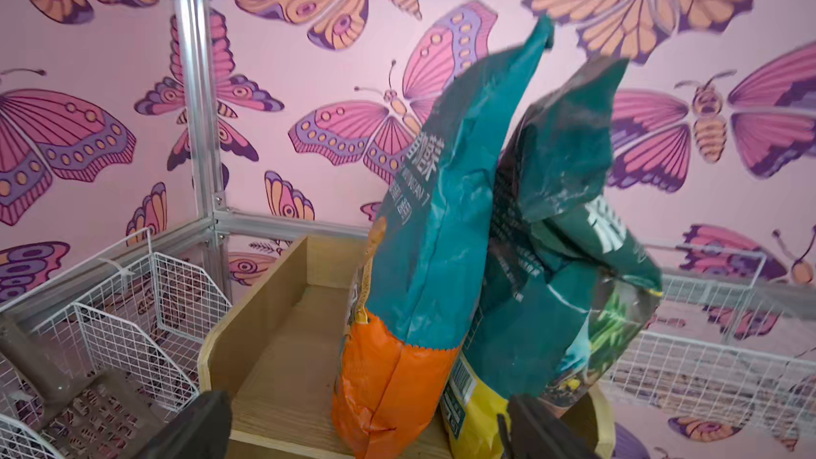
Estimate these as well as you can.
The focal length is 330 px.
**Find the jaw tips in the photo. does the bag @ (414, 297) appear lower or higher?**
higher

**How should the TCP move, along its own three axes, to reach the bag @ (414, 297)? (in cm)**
right: 2.9 cm; down: 4.3 cm; forward: 10.3 cm

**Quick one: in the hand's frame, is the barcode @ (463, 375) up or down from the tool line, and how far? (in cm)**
down: 13.0 cm

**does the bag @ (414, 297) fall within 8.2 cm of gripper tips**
no

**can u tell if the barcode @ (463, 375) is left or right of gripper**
right

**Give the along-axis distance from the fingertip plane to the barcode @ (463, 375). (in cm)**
11.9 cm

